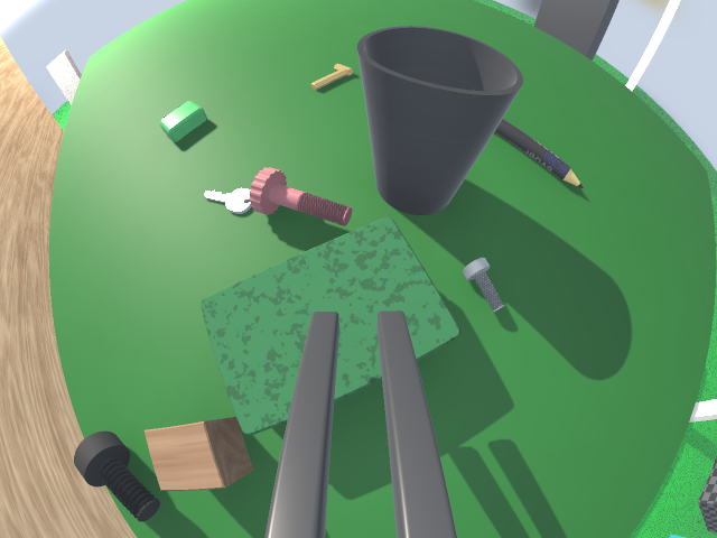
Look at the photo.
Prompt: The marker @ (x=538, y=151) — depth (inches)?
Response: 7.4 inches

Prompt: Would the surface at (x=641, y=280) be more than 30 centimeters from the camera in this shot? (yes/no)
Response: no

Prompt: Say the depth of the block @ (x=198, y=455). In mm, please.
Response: 88 millimeters

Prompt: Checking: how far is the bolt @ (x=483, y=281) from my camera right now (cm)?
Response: 14.5 centimeters

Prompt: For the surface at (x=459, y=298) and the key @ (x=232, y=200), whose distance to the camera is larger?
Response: the key @ (x=232, y=200)

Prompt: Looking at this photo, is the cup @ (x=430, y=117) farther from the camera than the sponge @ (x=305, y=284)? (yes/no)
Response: no

